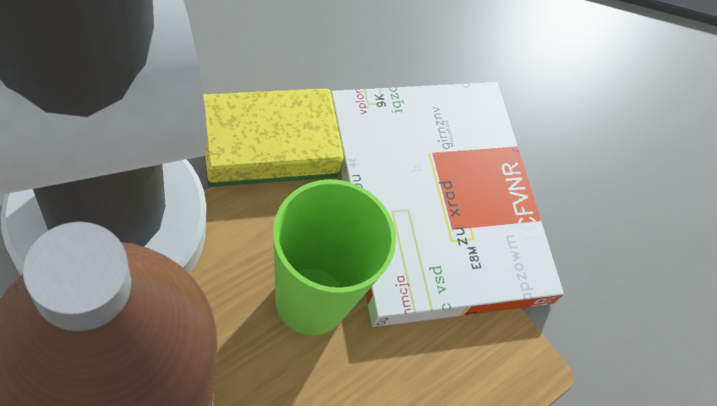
Prompt: From the viewpoint of this shot, is the surface at column 273, row 157 under 100 cm away? Return a boolean.
Response: True

Prompt: Not the pixel distance, the real one: how far is the box at column 446, row 201 from the sponge at column 271, row 137, in centimetres?
Response: Approx. 14.2 cm.

Prompt: Is the cup at column 328, row 252 out past 80 cm from the camera? Return a boolean.
Response: False

Prompt: How far back is the surface at column 400, row 270 relative to the bottle at column 104, row 326, as seen by the camera, in centimetres?
Response: Approx. 32.9 cm.

